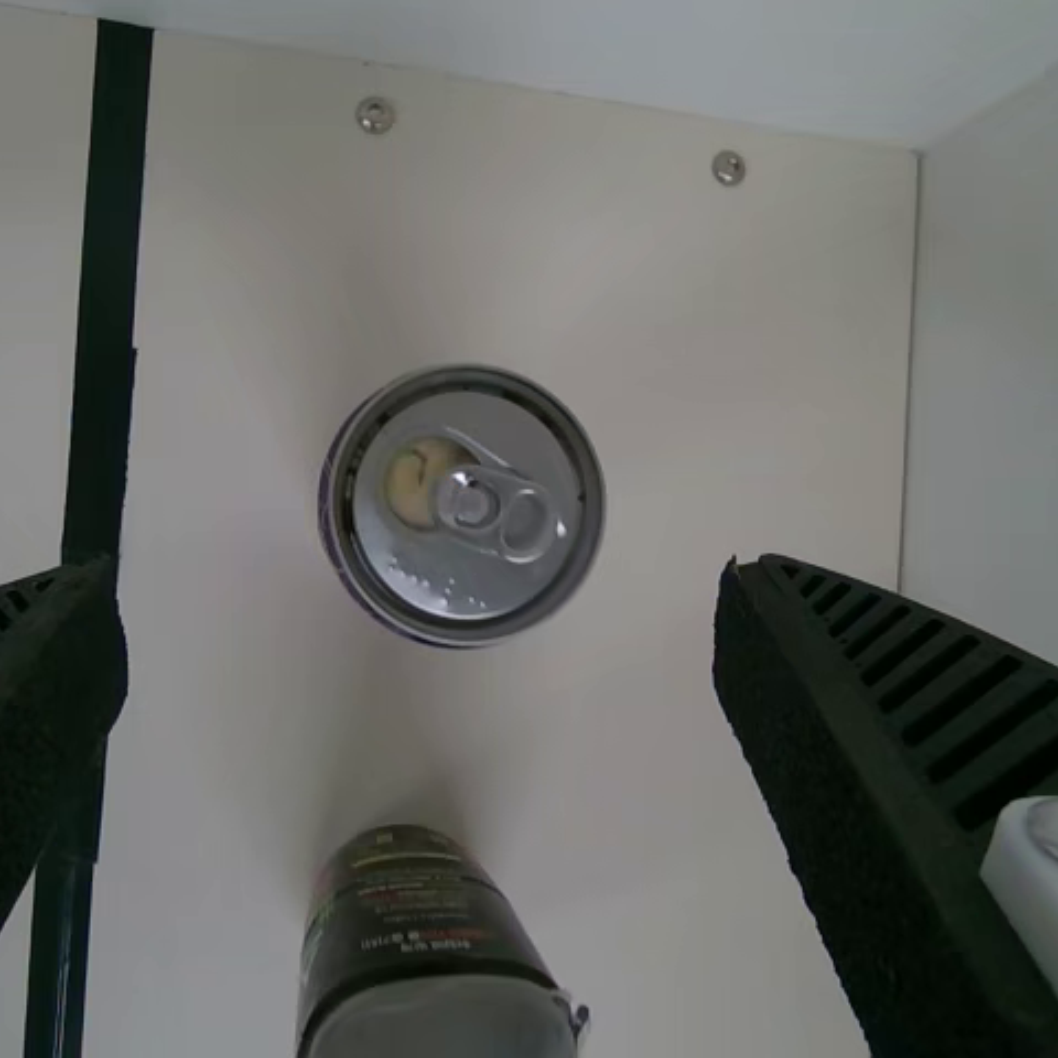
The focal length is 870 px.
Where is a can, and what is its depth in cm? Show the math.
Position in the image: (463, 479)
Opposite edges: (335, 567), (587, 441)
Size in pixels = √((587 − 335)² + (567 − 441)²) = 282 px
True size ≈ 5.5 cm
Distance = focal length × true size / size in pixels = 870 × 5.5 / 282 = 17.0 cm
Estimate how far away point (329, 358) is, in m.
0.313
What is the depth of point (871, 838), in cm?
7.2
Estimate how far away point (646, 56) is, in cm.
30.5
